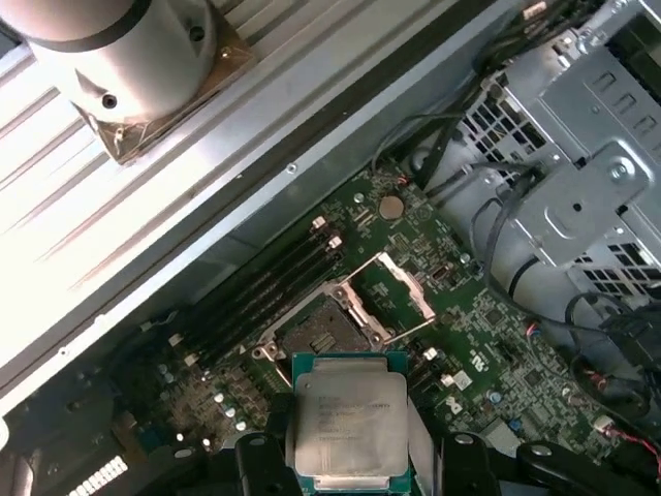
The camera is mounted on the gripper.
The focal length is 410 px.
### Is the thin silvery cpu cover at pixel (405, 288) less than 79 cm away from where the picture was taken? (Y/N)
Y.

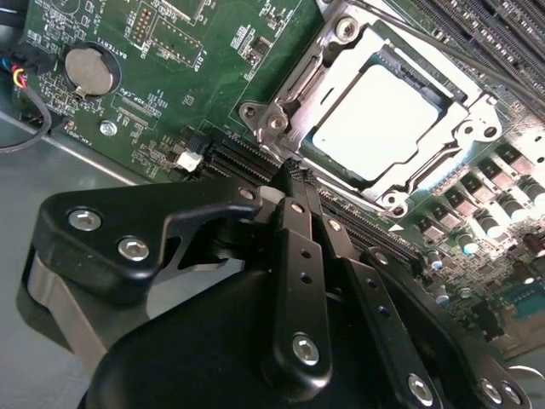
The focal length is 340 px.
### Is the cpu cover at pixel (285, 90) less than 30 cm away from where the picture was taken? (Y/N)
Y.

